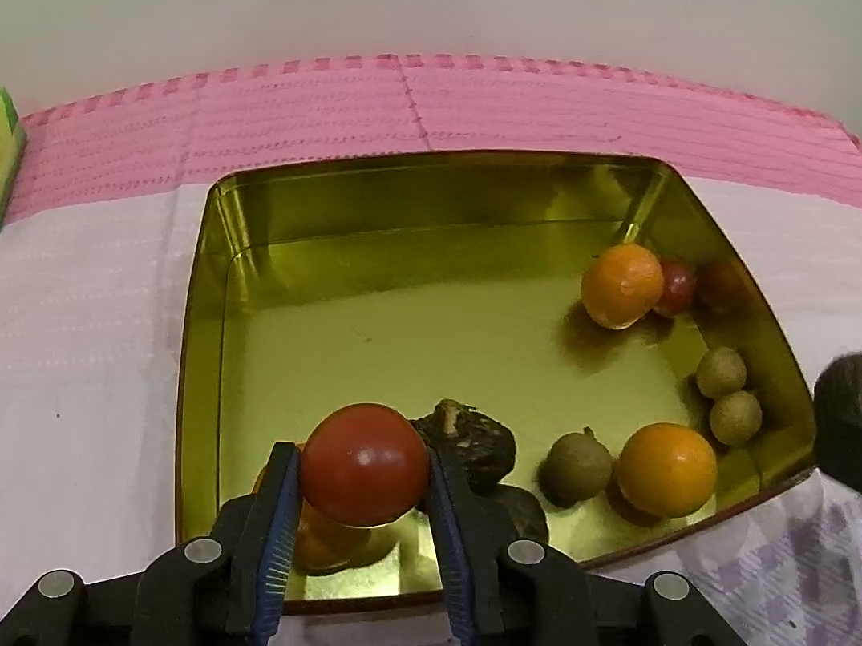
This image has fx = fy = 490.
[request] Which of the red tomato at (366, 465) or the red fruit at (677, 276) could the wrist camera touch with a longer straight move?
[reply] the red fruit
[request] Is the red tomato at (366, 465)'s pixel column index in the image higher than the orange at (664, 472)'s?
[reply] no
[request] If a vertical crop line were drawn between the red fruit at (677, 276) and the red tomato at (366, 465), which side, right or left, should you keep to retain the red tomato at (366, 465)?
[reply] left
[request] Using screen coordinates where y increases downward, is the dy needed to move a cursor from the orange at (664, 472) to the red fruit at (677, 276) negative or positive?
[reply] negative
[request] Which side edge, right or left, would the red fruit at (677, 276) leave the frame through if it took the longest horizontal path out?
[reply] left
